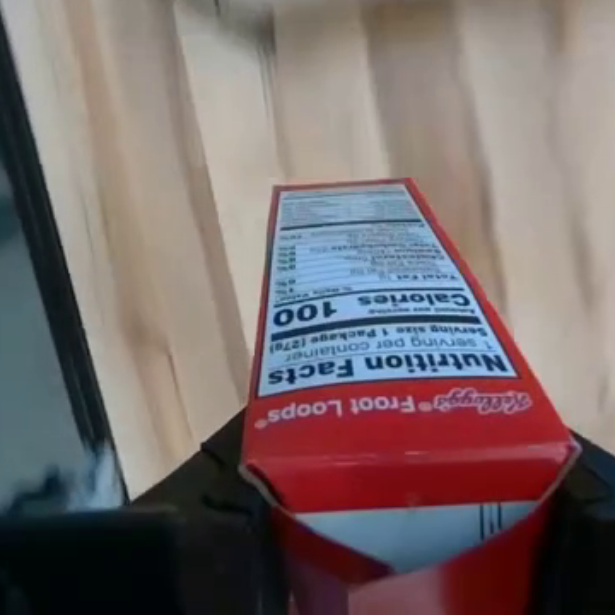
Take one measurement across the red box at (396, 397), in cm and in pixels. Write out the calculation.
Real span ~ 3.9 cm
Edge pixels: (250, 397), (545, 397)
Span in pixels = 545 - 250 = 295 px
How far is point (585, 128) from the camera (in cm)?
23.7
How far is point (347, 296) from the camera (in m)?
0.095
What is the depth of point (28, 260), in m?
0.307
